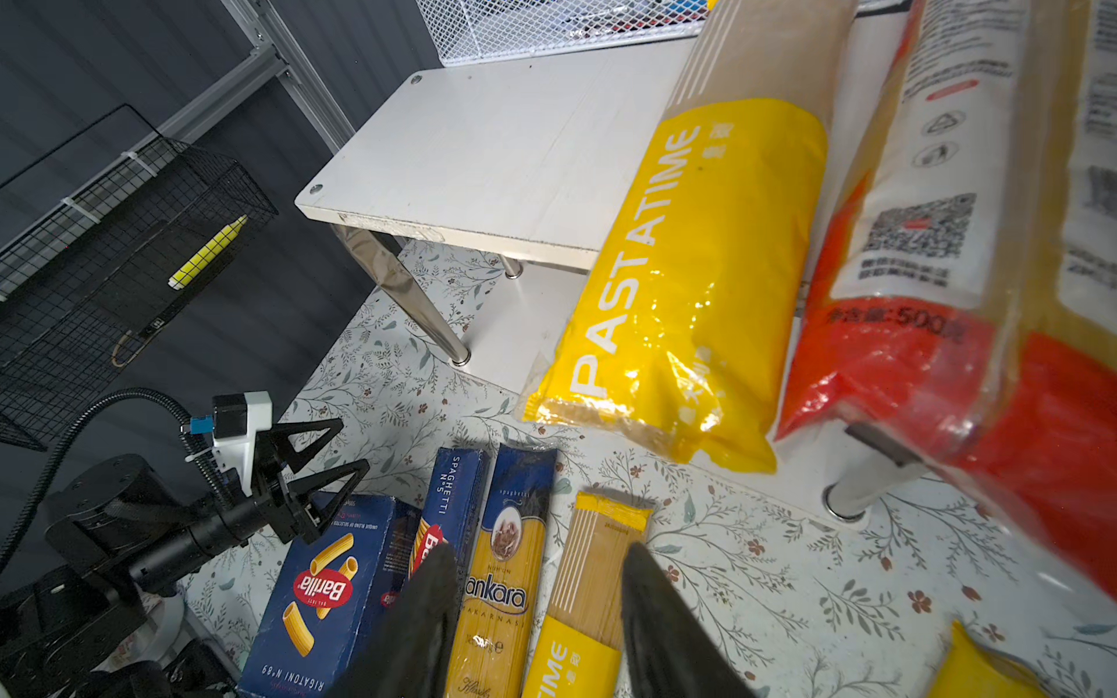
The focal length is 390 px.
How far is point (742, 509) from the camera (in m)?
0.42
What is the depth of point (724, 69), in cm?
19.4
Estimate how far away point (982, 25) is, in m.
0.15
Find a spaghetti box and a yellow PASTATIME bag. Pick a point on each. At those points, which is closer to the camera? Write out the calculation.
Spaghetti box: pixel (451, 507), depth ≈ 48.6 cm
Yellow PASTATIME bag: pixel (672, 347), depth ≈ 13.0 cm
Comparison: 13.0 < 48.6
Answer: yellow PASTATIME bag
